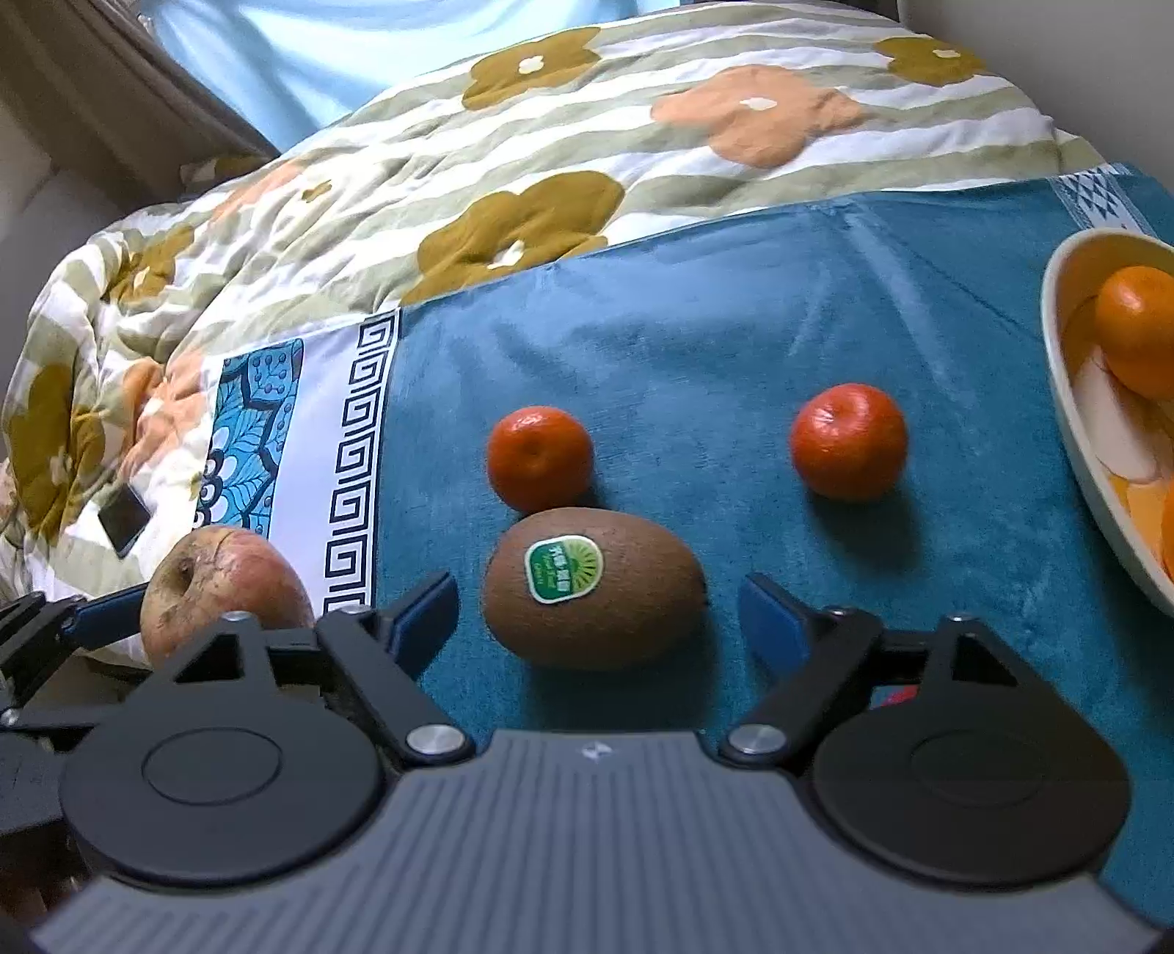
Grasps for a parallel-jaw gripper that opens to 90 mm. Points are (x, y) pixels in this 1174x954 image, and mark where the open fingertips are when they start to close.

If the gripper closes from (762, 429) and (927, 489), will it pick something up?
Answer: Yes

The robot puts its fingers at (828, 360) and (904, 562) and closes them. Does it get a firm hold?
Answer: Yes

